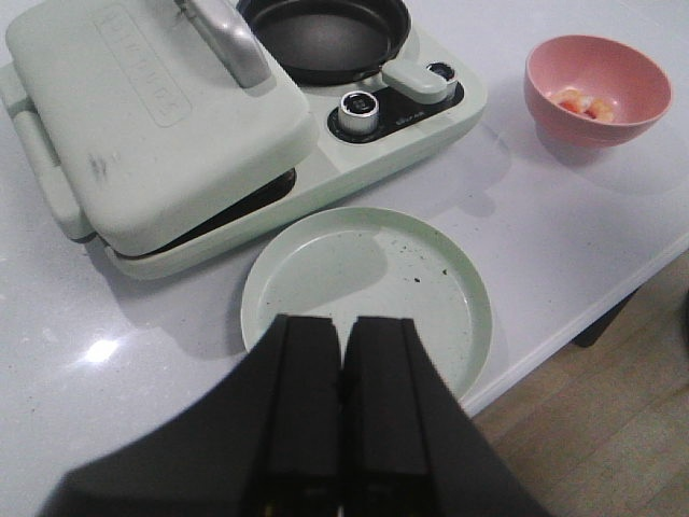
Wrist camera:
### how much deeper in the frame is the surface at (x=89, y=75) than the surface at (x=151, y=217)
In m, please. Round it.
0.05

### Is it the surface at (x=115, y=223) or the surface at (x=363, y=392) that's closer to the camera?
surface at (x=363, y=392)

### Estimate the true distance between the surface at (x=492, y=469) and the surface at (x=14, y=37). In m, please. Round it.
0.49

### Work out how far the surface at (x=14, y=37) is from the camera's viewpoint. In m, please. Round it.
0.42

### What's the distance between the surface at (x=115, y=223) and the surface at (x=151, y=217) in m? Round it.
0.02

